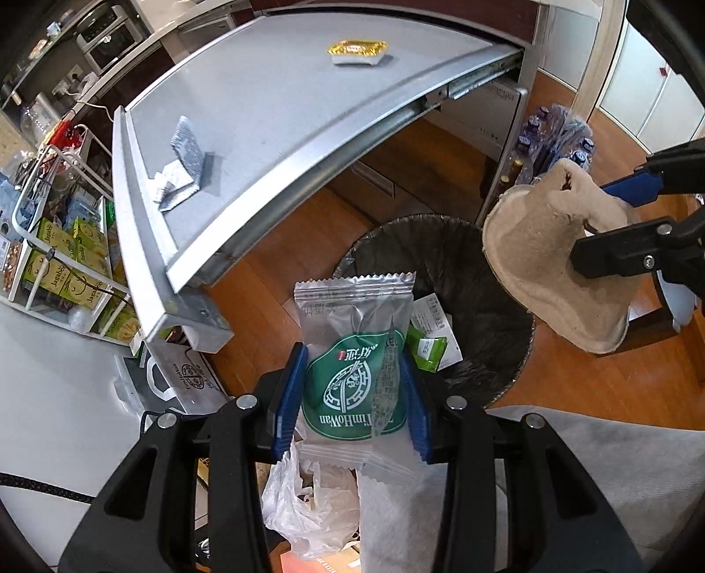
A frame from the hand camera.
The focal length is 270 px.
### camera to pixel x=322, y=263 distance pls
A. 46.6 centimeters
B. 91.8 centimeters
B. 91.8 centimeters

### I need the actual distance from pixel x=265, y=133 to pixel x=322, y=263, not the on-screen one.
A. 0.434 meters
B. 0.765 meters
B. 0.765 meters

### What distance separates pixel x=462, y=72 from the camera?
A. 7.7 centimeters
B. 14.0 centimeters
B. 14.0 centimeters

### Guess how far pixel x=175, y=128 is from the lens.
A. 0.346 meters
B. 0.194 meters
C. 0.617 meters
B. 0.194 meters

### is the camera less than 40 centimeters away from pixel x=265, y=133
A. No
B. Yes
B. Yes

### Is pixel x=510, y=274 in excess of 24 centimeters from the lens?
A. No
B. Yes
A. No

